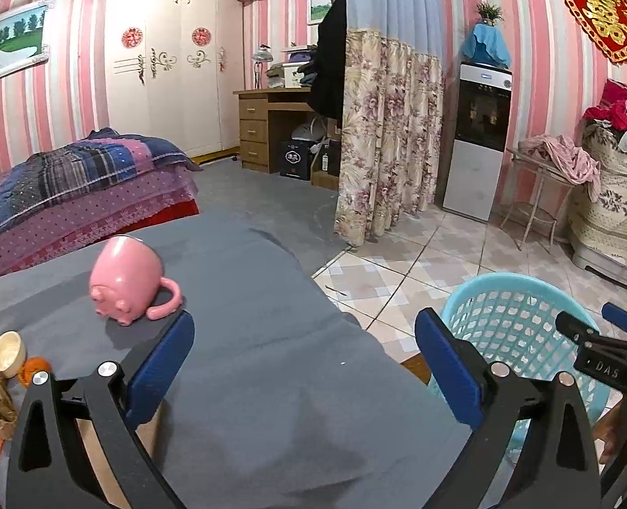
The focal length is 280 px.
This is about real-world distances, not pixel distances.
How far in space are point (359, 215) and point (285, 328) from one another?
0.95 meters

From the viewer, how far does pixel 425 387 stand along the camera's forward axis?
0.20 meters

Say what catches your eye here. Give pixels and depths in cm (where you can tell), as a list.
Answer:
- cloth-draped stand (544, 166)
- pink pig mug (129, 280): 22.1 cm
- bed (57, 188)
- small cream cup (8, 351)
- grey table (257, 309): 27.3 cm

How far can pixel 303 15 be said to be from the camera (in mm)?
1865

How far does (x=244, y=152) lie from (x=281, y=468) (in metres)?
2.55

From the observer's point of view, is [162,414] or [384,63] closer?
[162,414]

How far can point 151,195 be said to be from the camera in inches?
40.54

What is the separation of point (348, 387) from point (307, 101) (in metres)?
1.82

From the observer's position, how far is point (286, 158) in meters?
2.17

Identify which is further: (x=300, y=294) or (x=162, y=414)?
(x=300, y=294)

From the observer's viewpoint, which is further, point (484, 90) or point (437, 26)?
point (484, 90)

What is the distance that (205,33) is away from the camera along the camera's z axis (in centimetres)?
195.6

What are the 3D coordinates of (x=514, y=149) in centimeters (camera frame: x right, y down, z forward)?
(127.3, -63.0, 129.5)

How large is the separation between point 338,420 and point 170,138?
2.77 meters

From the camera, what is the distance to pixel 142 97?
5.957ft

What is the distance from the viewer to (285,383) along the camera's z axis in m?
0.20

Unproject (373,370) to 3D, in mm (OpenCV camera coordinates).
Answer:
(52, 99, 217)

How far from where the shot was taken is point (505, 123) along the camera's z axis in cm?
125.2
